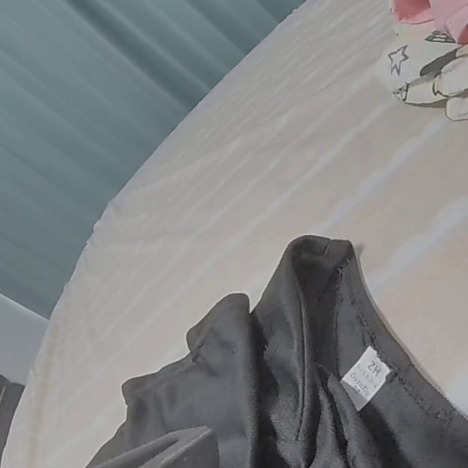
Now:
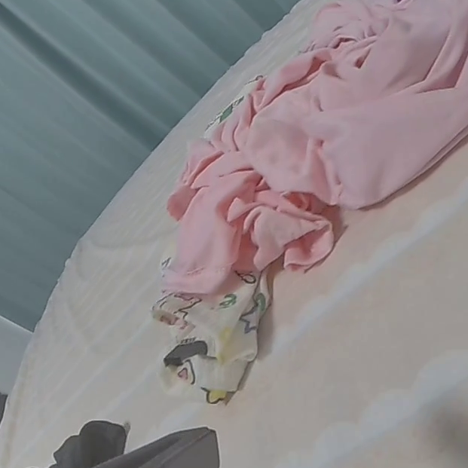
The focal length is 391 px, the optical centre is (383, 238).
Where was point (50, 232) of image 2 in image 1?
[71, 204]
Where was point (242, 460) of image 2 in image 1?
out of view
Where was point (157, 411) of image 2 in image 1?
[443, 192]
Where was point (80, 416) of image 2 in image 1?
[200, 306]
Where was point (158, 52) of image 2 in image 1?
[203, 6]
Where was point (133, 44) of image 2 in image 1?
out of view
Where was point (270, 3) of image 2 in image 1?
out of view
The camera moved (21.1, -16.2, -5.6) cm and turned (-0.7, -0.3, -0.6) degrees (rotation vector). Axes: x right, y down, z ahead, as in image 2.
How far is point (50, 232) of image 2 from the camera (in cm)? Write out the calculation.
Same point in image 1: (71, 204)
Lens distortion: too large to triangulate
Estimated depth ≈ 159.7 cm
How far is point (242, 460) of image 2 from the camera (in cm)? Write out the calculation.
Same point in image 1: out of view, so can't triangulate
Estimated depth ≈ 18.7 cm
